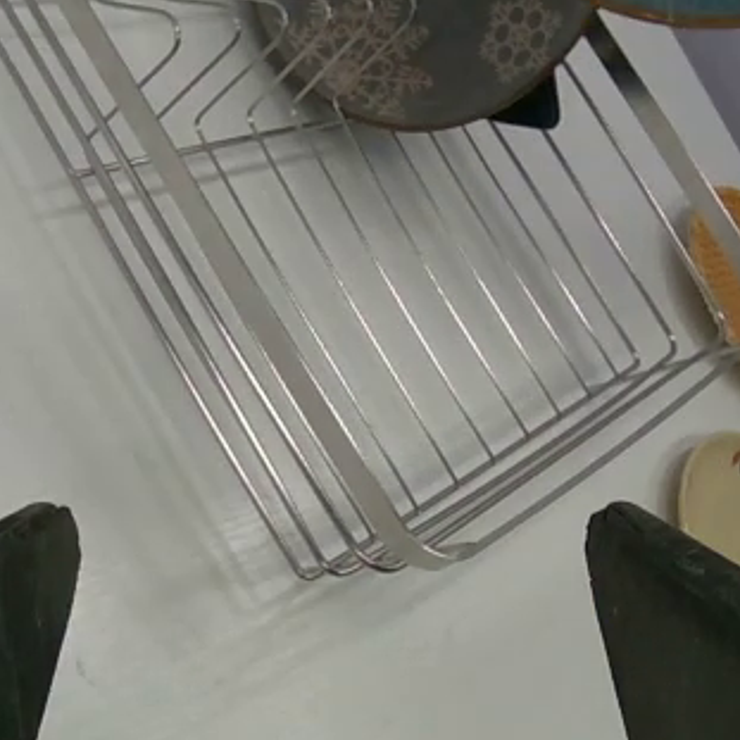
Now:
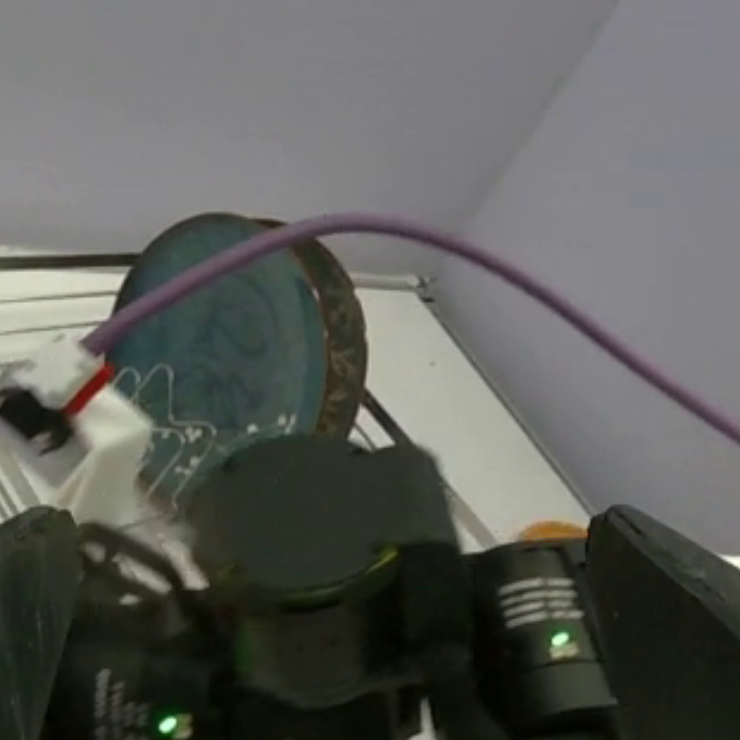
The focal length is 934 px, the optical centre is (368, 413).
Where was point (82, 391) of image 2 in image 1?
moved
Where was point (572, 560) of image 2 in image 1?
moved
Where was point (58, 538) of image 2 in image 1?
on the gripper
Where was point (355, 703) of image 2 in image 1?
moved
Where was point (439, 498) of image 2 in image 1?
moved
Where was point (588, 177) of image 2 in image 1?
out of view
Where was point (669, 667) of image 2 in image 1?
on the gripper
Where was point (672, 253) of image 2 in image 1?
out of view
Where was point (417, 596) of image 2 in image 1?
moved
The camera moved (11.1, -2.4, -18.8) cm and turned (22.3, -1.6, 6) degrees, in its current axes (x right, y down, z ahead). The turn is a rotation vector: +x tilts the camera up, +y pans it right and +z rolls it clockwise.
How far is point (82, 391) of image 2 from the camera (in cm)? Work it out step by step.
Same point in image 1: it moved, so can't triangulate
Depth by eye ≈ 29.5 cm
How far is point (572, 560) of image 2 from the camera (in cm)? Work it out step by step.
Same point in image 1: it moved, so can't triangulate
Depth by eye ≈ 32.1 cm
